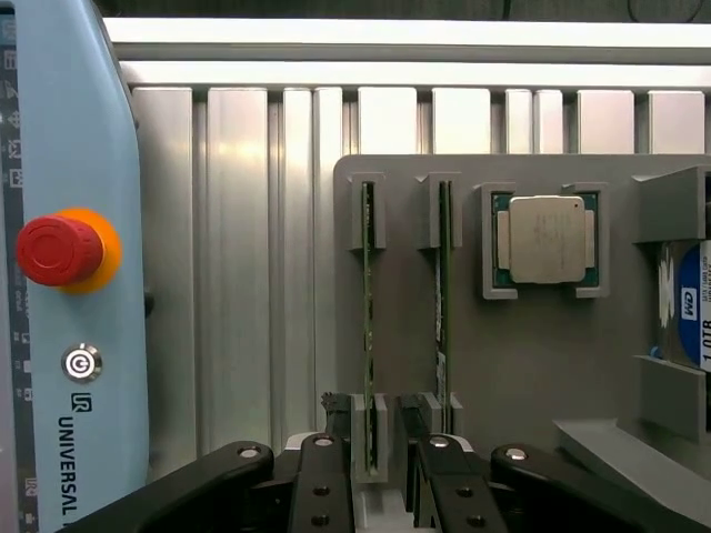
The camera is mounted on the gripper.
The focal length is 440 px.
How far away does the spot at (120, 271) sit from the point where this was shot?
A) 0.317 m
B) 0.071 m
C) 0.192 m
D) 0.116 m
C) 0.192 m

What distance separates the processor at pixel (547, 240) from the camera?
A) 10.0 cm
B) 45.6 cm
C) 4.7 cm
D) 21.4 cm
D) 21.4 cm

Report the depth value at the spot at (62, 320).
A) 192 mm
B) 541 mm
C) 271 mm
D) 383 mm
A) 192 mm

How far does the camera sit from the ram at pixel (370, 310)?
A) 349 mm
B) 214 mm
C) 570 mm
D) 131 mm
B) 214 mm

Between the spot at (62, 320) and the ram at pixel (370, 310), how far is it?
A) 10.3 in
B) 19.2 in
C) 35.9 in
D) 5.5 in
D) 5.5 in

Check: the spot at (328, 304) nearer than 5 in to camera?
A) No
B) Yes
A) No

